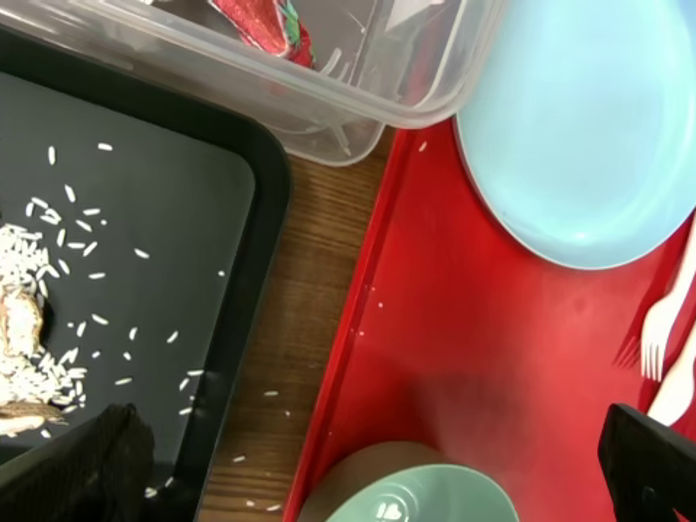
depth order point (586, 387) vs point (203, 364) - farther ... Point (586, 387).
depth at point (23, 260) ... 19.4 centimeters.
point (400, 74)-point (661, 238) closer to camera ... Point (400, 74).
